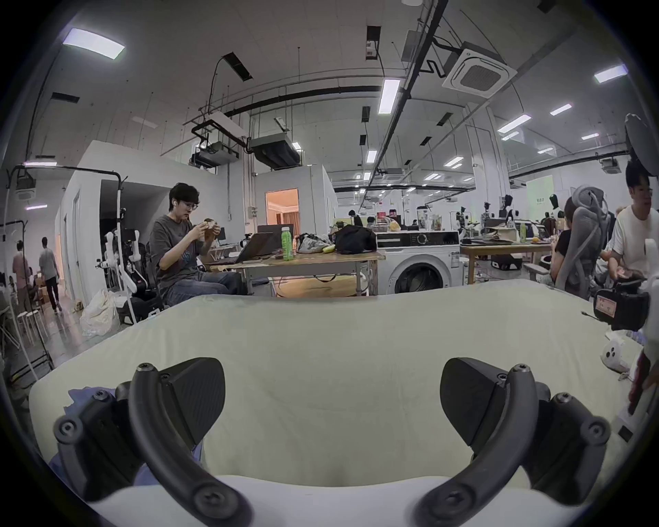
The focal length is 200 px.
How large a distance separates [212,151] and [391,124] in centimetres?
476.4

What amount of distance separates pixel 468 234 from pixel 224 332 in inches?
260.73

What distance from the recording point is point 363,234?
3.673 ft

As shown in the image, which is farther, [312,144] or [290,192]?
[312,144]

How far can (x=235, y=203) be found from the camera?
5337 millimetres

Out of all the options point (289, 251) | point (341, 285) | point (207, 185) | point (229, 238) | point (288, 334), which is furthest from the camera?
point (229, 238)

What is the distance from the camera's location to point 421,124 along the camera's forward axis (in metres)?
5.748

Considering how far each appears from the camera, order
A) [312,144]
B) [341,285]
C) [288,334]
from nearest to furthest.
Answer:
[288,334] < [341,285] < [312,144]

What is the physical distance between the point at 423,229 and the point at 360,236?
523 millimetres

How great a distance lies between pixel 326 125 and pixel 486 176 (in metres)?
5.738

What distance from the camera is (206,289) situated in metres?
1.065

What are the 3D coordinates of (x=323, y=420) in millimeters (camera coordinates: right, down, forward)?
(-10, 251, 248)

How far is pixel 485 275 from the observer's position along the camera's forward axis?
272.3 cm

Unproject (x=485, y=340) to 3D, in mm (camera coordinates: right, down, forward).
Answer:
(413, 202, 384)

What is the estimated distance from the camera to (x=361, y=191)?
7.502 metres

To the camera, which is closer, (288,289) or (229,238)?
(288,289)

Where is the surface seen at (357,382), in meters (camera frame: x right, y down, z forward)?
(0.055, 0.233, 0.338)

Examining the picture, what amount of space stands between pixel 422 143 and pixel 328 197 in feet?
16.266

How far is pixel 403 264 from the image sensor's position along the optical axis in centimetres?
116.2

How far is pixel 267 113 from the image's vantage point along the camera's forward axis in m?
4.844

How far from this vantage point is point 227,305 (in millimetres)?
809

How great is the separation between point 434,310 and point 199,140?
20.923 feet

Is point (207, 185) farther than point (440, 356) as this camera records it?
Yes
